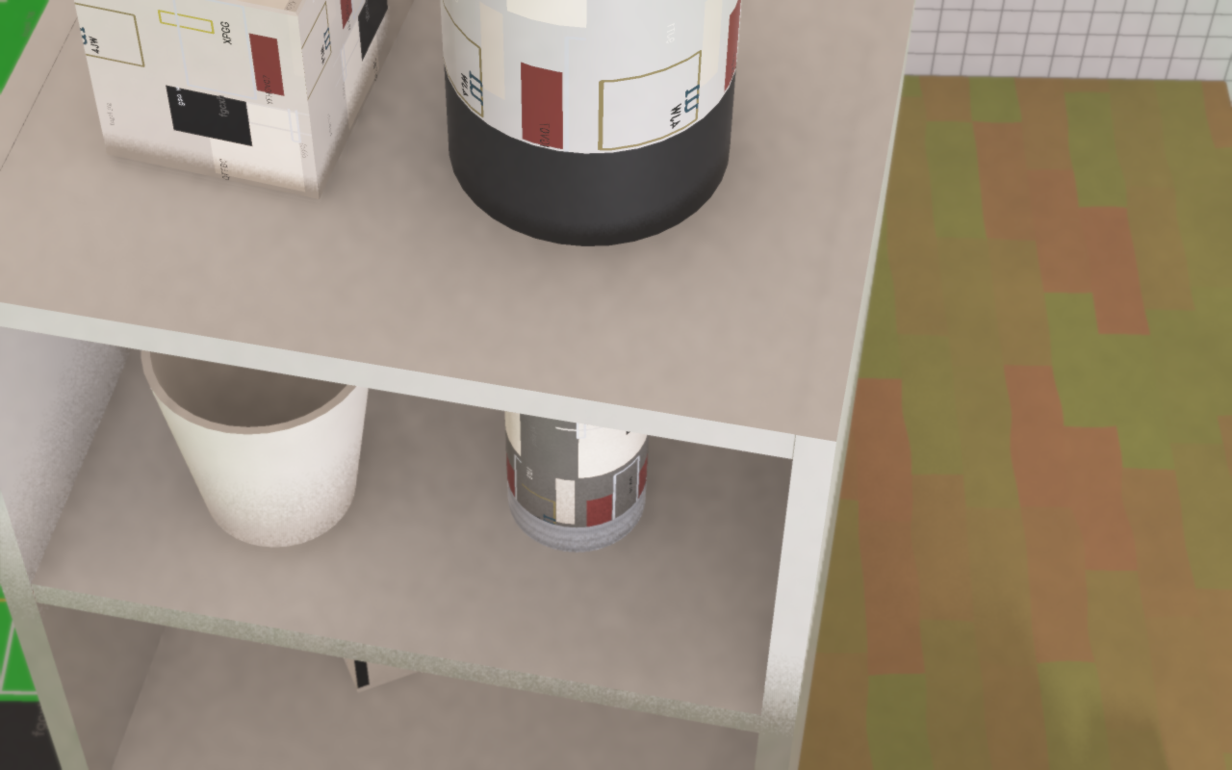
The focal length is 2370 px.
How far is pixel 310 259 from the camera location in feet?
2.324

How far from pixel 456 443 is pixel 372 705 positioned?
15.9 centimetres

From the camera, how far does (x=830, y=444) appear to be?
0.669 metres

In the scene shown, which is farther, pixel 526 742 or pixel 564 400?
pixel 526 742

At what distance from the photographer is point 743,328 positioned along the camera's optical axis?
0.694 m

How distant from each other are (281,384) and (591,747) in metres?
0.214

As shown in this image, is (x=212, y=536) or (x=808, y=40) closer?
(x=808, y=40)

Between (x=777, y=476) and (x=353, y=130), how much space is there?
21.0 centimetres

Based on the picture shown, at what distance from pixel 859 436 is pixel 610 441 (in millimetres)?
693

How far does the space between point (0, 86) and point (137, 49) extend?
2.179 metres

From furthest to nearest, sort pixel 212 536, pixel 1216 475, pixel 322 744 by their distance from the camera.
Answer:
pixel 1216 475
pixel 322 744
pixel 212 536

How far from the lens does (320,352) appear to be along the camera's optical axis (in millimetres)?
686

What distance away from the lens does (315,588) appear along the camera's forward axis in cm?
81.8

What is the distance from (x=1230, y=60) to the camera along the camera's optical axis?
164.7cm

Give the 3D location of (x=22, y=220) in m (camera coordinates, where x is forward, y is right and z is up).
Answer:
(0.716, -0.179, 0.050)

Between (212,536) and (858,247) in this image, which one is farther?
(212,536)

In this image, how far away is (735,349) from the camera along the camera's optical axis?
68.9 centimetres

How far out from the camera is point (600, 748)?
0.956 m

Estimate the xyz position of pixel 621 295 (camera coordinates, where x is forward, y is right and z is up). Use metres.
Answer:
(0.701, 0.002, 0.026)

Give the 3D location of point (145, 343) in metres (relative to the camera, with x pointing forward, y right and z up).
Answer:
(0.697, -0.138, 0.012)

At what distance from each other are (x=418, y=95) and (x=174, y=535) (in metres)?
0.188

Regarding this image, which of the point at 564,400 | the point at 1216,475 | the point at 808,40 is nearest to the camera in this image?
the point at 564,400

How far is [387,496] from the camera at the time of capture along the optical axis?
2.767 ft
